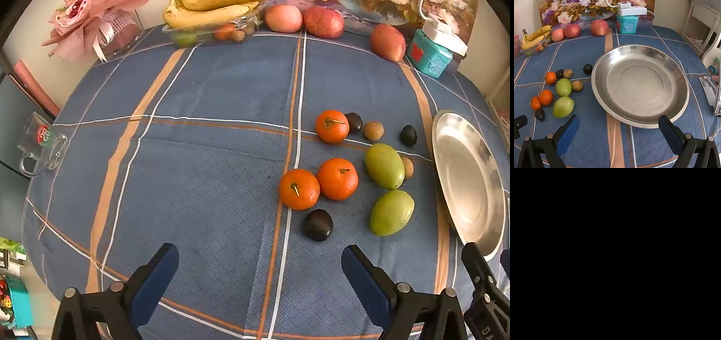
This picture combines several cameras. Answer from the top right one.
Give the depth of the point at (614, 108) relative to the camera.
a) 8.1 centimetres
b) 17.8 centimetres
b)
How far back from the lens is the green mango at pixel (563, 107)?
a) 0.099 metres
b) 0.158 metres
b)
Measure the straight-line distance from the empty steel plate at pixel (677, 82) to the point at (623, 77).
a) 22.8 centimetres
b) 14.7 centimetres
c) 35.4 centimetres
b)
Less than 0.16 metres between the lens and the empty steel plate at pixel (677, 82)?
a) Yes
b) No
b)
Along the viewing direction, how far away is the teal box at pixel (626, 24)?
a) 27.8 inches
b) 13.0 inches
b)
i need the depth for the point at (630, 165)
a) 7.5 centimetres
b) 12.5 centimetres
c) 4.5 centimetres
b)
